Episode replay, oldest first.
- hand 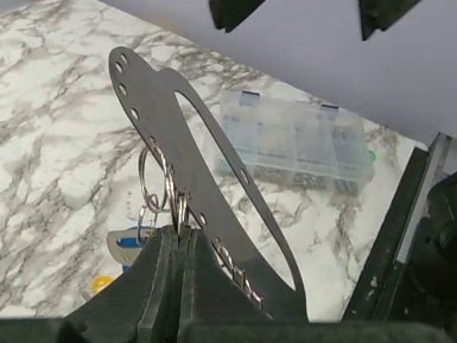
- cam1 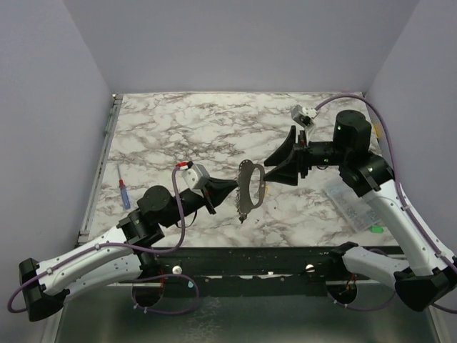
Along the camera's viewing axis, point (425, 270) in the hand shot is 50.1 cm out.
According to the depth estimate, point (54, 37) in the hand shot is 77.1 cm from the camera.
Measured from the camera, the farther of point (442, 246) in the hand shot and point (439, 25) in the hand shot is point (439, 25) in the hand shot.
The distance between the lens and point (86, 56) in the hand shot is 74.6 cm.
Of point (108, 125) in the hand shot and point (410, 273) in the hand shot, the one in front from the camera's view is point (410, 273) in the hand shot.
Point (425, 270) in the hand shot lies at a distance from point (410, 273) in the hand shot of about 3.1 cm.
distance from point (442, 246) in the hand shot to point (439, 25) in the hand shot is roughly 36.3 cm
